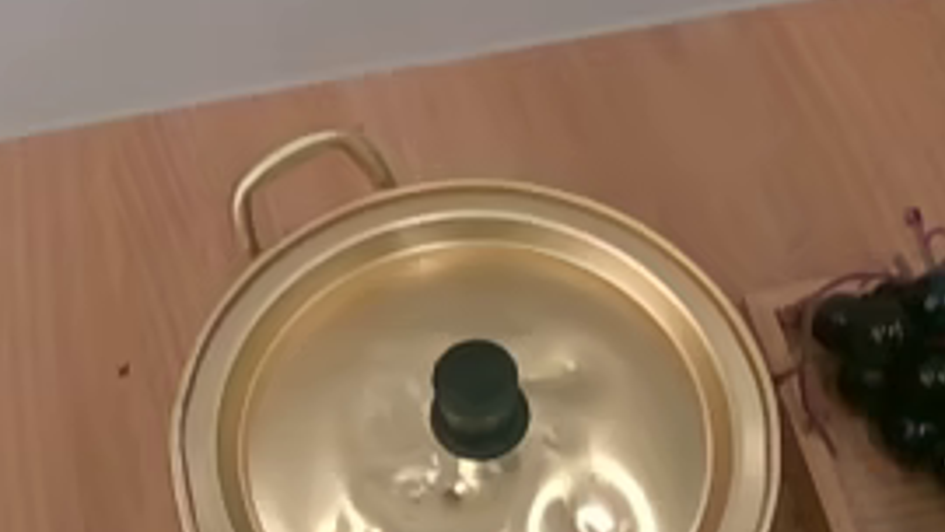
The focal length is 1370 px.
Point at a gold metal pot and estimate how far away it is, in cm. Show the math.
Location: (477, 400)
Endpoints: (186, 368), (769, 530)
Apparent size = sqrt((769 - 186)^2 + (530 - 368)^2) = 605 px
Physical size: about 16.9 cm
Depth = focal length * physical size / apparent size = 1370 * 16.9 / 605 = 38.3 cm
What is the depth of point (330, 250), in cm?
41.4
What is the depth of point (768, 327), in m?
0.453
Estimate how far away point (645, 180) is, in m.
0.517
